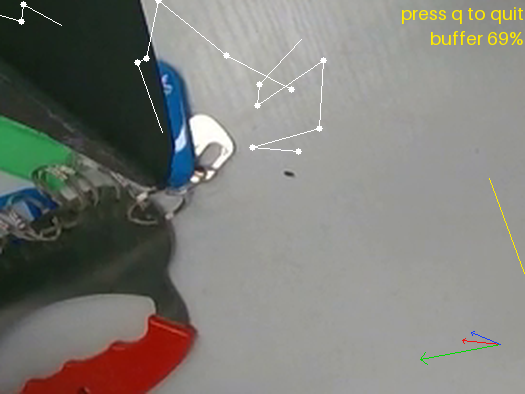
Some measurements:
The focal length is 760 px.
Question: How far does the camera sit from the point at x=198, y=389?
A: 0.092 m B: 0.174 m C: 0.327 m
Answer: C

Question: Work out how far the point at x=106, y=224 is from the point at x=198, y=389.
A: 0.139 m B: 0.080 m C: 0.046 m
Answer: B

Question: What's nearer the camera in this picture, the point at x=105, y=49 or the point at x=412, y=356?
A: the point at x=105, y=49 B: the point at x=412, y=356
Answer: A

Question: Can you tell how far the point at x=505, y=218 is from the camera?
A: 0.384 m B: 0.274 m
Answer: B

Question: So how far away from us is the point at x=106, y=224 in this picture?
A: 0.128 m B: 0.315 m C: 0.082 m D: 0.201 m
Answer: B

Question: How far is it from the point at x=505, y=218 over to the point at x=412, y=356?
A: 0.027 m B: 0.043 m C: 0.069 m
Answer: C

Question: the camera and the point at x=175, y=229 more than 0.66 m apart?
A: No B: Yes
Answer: A

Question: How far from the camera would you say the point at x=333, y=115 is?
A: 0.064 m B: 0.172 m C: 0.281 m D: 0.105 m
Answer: C

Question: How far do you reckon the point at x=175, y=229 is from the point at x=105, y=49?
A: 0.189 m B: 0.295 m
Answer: A

